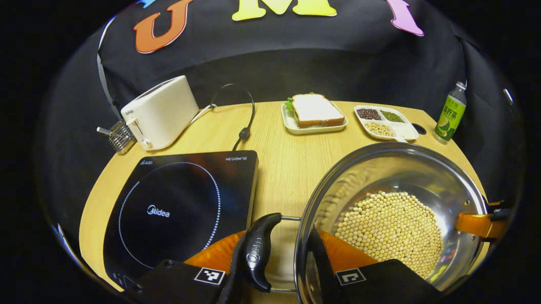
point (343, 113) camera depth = 14in
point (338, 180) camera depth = 6in
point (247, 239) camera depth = 4in
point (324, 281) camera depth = 2in
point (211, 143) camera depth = 14in
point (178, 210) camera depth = 7in
